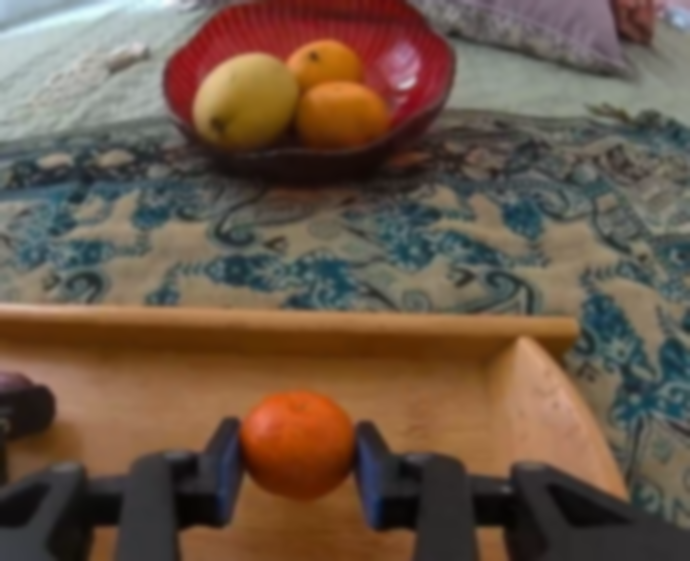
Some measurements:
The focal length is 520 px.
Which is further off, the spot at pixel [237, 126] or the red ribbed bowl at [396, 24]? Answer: The red ribbed bowl at [396, 24].
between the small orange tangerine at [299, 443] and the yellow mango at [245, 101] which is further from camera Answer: The yellow mango.
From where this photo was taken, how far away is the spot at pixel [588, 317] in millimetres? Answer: Roughly 236 millimetres.
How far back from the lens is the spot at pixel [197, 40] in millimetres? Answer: Roughly 385 millimetres.
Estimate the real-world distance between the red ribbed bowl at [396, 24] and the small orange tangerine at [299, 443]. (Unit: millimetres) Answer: Roughly 365 millimetres.
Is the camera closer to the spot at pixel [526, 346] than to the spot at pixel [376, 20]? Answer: Yes.
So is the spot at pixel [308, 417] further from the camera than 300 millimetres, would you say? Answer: No.
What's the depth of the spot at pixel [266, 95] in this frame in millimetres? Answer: Roughly 320 millimetres.
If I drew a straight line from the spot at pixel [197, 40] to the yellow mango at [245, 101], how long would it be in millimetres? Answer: Roughly 124 millimetres.
